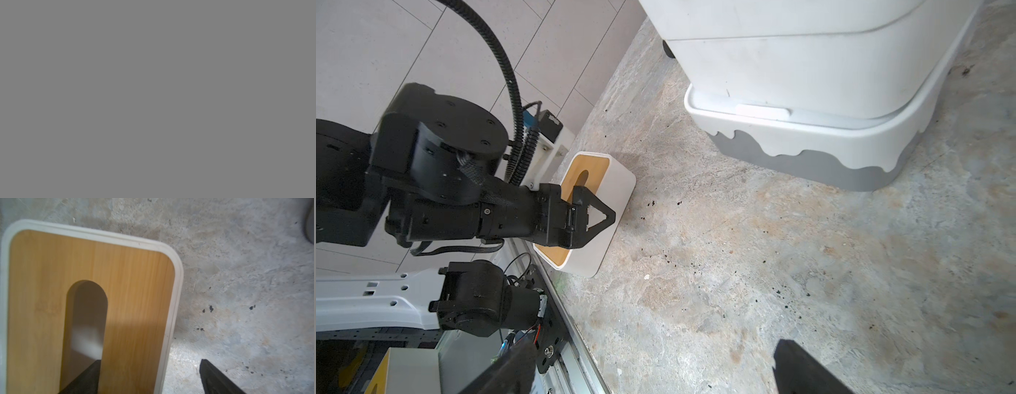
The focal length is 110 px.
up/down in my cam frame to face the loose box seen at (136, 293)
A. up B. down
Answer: A
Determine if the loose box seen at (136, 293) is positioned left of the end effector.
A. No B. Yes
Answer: B
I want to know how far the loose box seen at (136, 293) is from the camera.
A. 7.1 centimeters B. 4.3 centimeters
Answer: A
